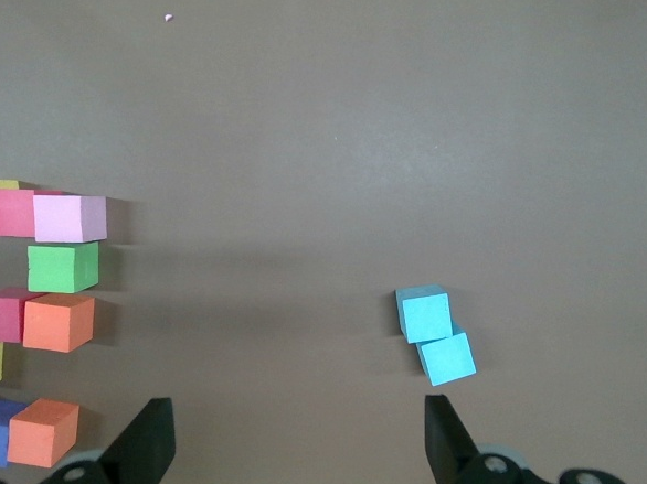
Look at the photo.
### How far back from the lens is the spot at pixel <638, 365>?
Roughly 60.9 cm from the viewpoint.

### What distance separates the spot at pixel <600, 4> from the camera?
That's 55.8 cm.

### How far from the spot at pixel <600, 4> is the spot at pixel <366, 427>?
Just about 66.4 cm.

### I'd like the distance from the camera to the spot at pixel <565, 163>.
The spot at pixel <565, 163> sits about 58.0 cm away.

### Estimate the true distance between the spot at pixel <56, 316> and the spot at pixel <638, 365>.
They're about 81.0 cm apart.

### How far is the spot at pixel <13, 268> from where the picture was taken?
The spot at pixel <13, 268> sits about 60.7 cm away.

### What's the distance from my viewpoint to the spot at pixel <56, 316>?
The camera is 55.1 cm from the spot at pixel <56, 316>.

### Give the depth of the spot at pixel <113, 307> relative to the camera.
I'd say 61.1 cm.

